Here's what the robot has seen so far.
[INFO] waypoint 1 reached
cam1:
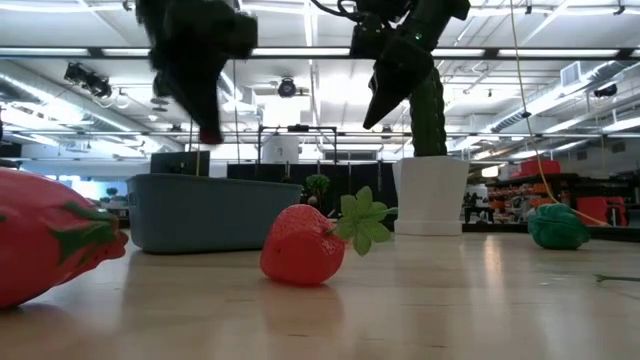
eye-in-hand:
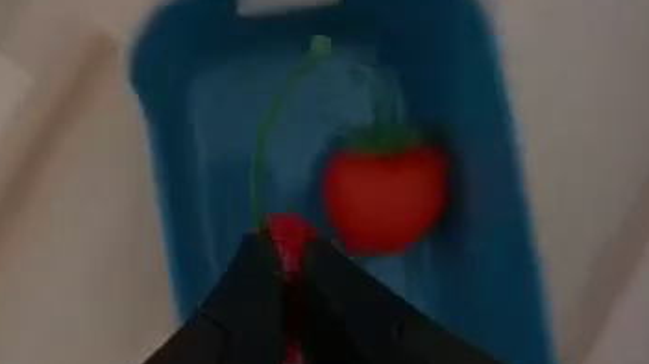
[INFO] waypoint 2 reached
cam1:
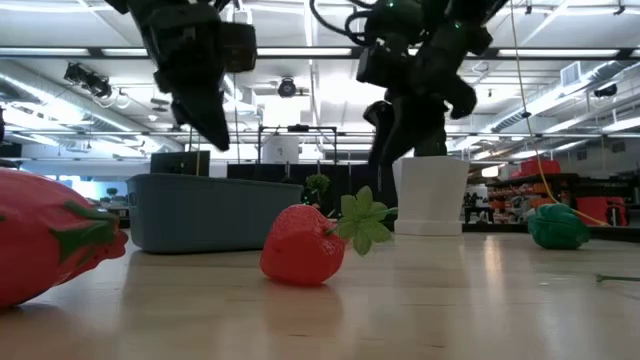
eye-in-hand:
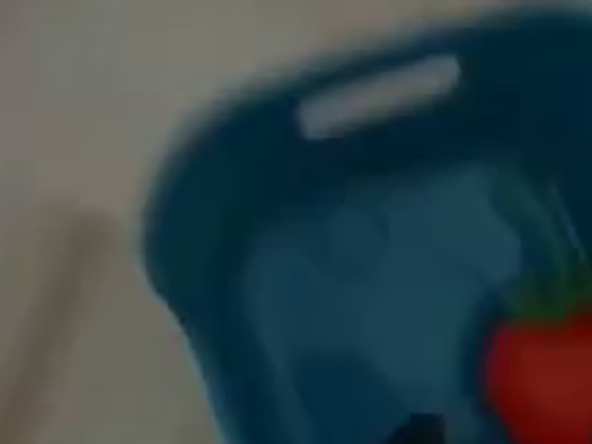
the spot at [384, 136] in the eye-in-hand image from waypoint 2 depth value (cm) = 19.0
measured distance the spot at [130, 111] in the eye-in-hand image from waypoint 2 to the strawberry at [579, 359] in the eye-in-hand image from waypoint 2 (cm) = 11.8
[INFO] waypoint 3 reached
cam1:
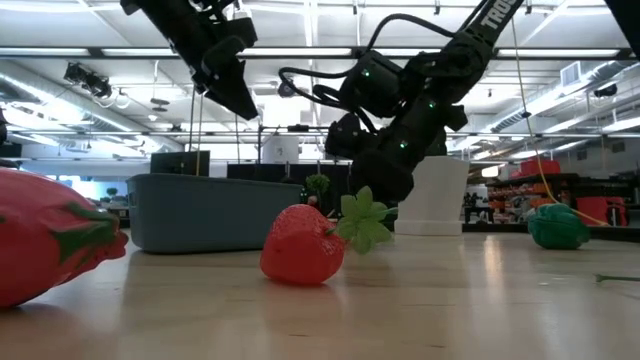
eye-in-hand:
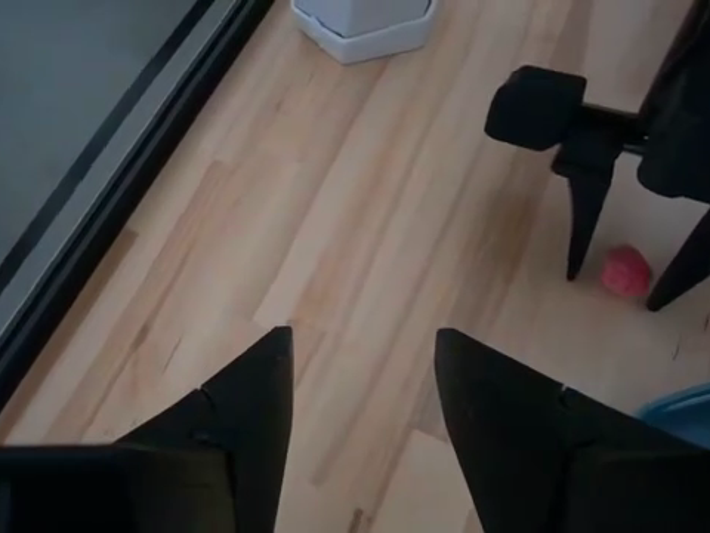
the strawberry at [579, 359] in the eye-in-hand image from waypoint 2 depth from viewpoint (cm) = 17.6
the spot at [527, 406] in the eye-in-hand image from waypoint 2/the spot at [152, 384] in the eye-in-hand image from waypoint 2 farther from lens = spot at [152, 384] in the eye-in-hand image from waypoint 2
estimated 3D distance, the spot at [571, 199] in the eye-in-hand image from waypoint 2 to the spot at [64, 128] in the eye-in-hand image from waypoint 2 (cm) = 11.9
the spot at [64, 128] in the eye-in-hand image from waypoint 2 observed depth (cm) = 21.9
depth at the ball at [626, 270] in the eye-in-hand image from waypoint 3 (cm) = 27.5
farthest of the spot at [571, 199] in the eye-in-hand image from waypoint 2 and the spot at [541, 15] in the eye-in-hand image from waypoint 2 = spot at [571, 199] in the eye-in-hand image from waypoint 2
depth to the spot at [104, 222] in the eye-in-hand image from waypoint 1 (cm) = 21.4
